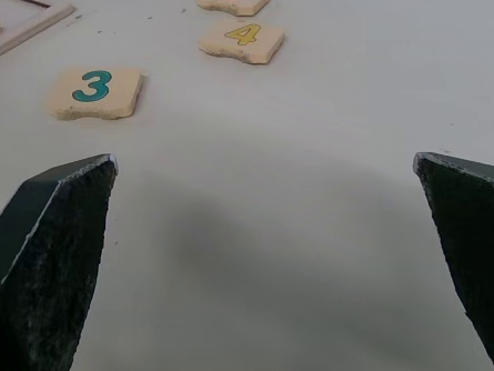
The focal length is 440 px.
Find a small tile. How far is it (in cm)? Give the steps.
Pixel: (87, 92)
Endpoints: (51, 93), (138, 93)
Span in the image = 138 - 51 = 87 px
True span ≈ 3.6 cm
Depth = focal length · true span / span in the image = 440 · 3.6 / 87 = 18.2 cm
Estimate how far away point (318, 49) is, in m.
0.203
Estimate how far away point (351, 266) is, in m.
0.116
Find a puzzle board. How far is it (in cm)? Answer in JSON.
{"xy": [22, 14], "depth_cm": 23.2}
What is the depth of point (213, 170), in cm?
14.9
